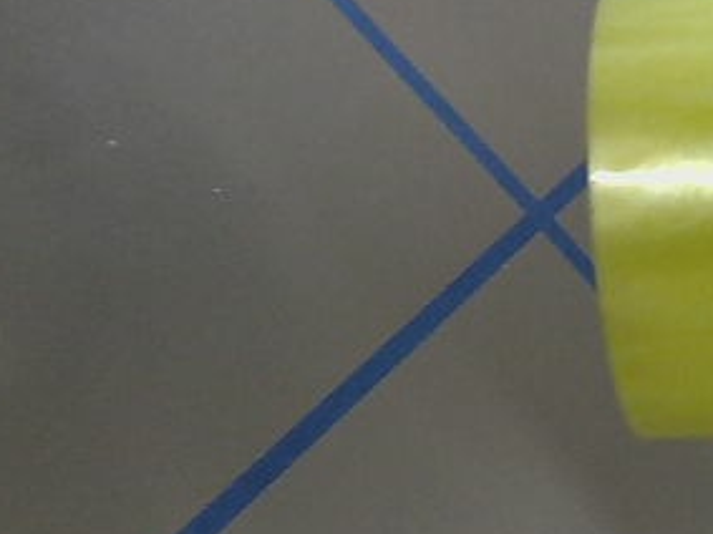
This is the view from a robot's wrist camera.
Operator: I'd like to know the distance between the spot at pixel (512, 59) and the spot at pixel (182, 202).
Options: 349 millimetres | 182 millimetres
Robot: 182 millimetres
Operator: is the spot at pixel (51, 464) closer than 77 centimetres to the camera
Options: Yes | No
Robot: Yes
